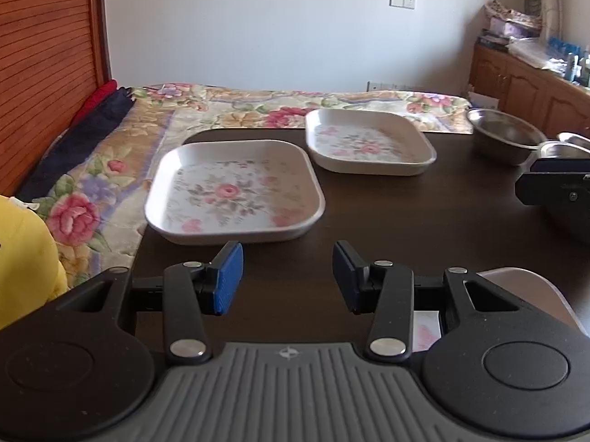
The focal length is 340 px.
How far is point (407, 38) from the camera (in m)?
1.985
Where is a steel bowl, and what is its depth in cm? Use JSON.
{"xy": [492, 141], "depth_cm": 37.6}
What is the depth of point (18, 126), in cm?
60.8
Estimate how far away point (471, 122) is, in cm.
41.7
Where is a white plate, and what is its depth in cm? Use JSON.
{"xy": [240, 191], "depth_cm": 32.0}
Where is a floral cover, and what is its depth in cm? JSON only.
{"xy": [93, 215], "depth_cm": 59.4}
